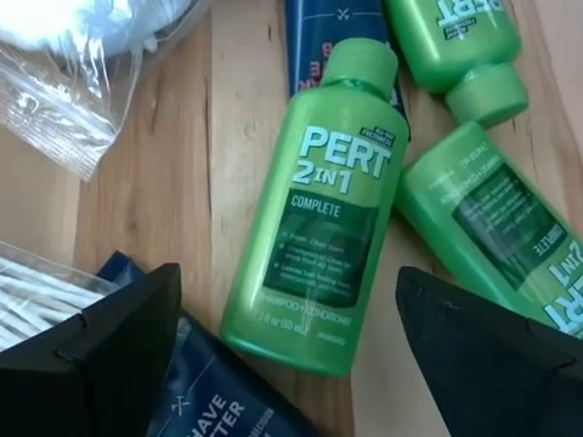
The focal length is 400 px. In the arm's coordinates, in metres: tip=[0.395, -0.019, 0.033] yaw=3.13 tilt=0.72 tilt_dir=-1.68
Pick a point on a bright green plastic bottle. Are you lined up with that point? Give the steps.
Bright green plastic bottle: at (322, 219)
Going straight down, the gripper lands at: (290, 290)
Offset right in the picture ≈ 0.008 m
Offset up in the picture ≈ 0.017 m
Picture right, in the arm's axes = (cos(yaw), sin(yaw)) = (cos(3.13), sin(3.13)) = (-1.000, 0.012)
Picture up, in the arm's axes = (-sin(yaw), cos(yaw)) = (-0.012, -1.000)
Move = offset right · picture right + offset up · picture up = 0.008 · (-1.000, 0.012) + 0.017 · (-0.012, -1.000) = (-0.008, -0.017) m
Target = tip + move = (0.395, -0.019) + (-0.008, -0.017) = (0.387, -0.036) m
Length of the move = √((-0.008)² + (-0.017)²) = 0.019 m
Lined up (within 0.02 m)? 0.019 < 0.02, so yes
